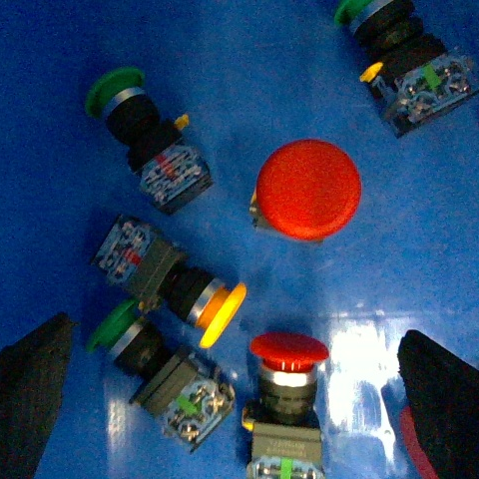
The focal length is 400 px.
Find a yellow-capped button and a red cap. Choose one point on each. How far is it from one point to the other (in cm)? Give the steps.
Yellow-capped button: pixel (223, 314), depth ≈ 18.5 cm
Red cap: pixel (307, 191), depth ≈ 14.1 cm
Difference in the image plane ≈ 5.8 cm
Depth difference = 18.5 − 14.1 = 4.4 cm
Total distance = √(difference in the image plane² + depth difference²) = √(5.8² + 4.4²) = 7.3 cm
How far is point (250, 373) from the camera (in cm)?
20.7
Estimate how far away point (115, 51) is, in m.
0.239
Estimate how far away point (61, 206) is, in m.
0.230
